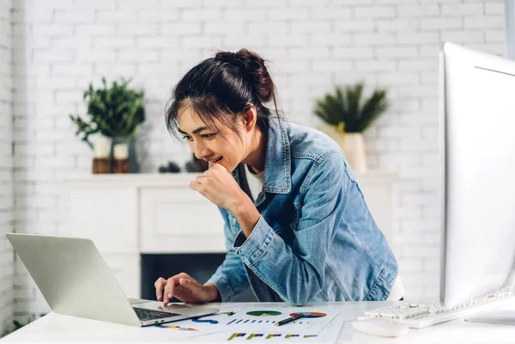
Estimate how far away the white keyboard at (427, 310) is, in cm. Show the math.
Endpoints: (357, 319), (509, 299)
Physical size ≈ 29.5 cm
Apparent size = √((509 − 357)² + (319 − 299)²) = 153 px
Focal length ≈ 590 px
Depth = focal length × physical size ÷ apparent size = 590 × 29.5 ÷ 153 = 113.8 cm
